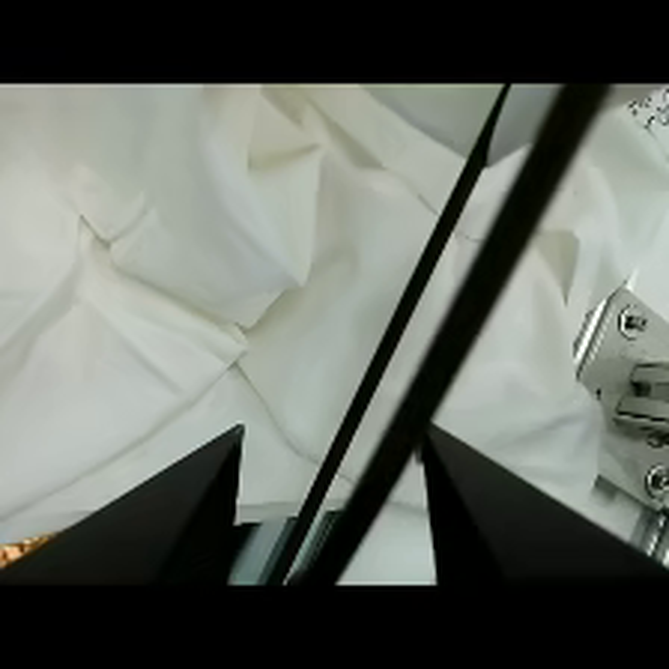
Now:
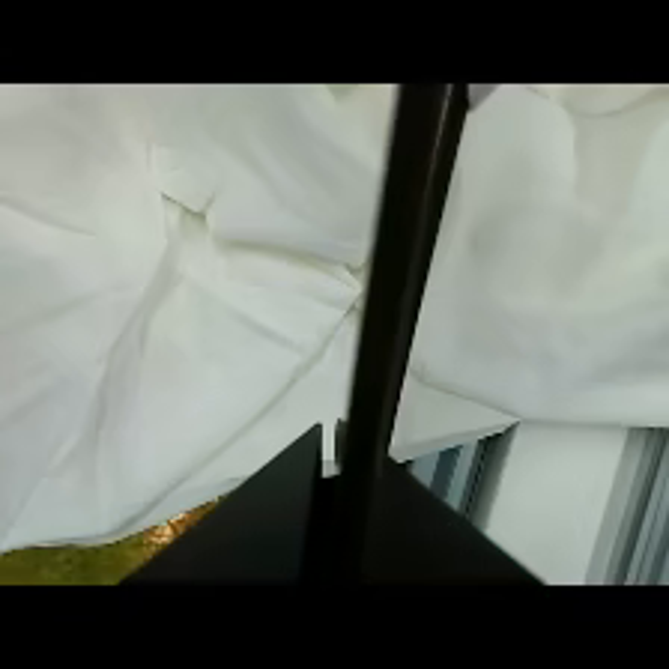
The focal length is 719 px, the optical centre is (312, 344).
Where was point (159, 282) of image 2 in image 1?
[56, 299]
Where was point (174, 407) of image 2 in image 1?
[43, 425]
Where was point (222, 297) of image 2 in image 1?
[115, 326]
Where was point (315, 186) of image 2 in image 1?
[224, 244]
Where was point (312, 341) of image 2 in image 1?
[192, 387]
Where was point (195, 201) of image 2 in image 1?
[106, 231]
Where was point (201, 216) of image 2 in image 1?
[107, 247]
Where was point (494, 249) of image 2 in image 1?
[371, 336]
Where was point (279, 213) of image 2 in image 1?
[186, 260]
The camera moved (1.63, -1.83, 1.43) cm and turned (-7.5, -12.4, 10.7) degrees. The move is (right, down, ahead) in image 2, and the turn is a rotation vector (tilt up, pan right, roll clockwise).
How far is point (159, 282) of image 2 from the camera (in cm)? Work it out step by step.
Match in image 1: (56, 299)
Lens distortion: small
Corrected for the turn = (56, 299) rotated by (7.5, 12.4, -10.7) degrees = (206, 241)
Parallax in x = 206 - 159 = 47 px
Pixels from centre = 206 - 312 = -106 px
Depth = (focal length × move right - pixels from centre × move ahead) / parallax = (719 × 1.63 - (-106) × 1.43) / 47 = (1171.97 - (-151.58)) / 47 = 1323.55 / 47 = 28.2 cm
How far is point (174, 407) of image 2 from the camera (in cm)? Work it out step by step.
Match in image 1: (43, 425)
Lens distortion: small
Corrected for the turn = (43, 425) rotated by (7.5, 12.4, -10.7) degrees = (220, 360)
Parallax in y = 360 - 407 = -47 px
Pixels from centre = 360 - 344 = 16 px
Depth = (focal length × move down - pixels from centre × move ahead) / parallax = (719 × (-1.83) - 16 × 1.43) / (-47) = (-1315.77 - 22.88) / (-47) = -1338.65 / (-47) = 28.5 cm
